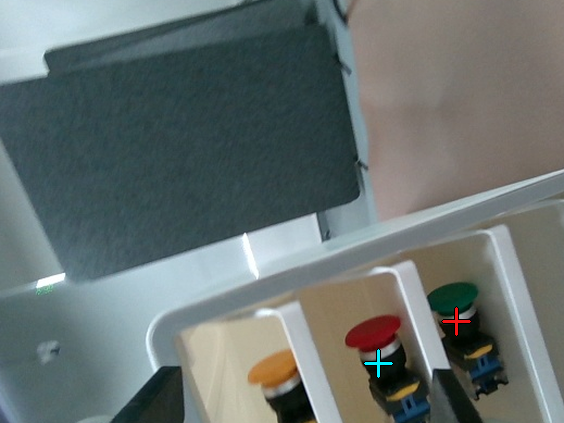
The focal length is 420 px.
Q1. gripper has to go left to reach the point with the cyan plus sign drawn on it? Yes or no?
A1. no

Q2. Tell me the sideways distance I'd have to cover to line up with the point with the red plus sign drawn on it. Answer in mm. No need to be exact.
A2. right by 96 millimeters

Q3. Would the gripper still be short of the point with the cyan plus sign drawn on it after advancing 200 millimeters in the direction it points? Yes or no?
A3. no

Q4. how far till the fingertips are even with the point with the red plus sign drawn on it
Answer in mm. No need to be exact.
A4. roughly 130 millimeters

